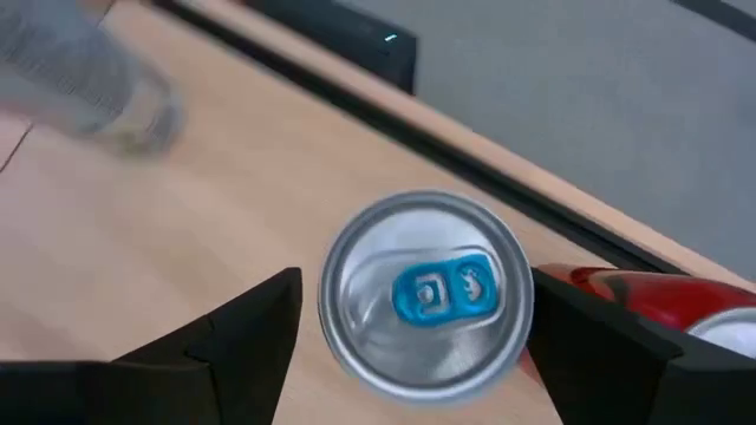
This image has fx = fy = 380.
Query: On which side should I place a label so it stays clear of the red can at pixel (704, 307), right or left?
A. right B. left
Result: B.
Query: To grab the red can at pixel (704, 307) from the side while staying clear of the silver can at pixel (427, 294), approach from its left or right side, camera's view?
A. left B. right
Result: B.
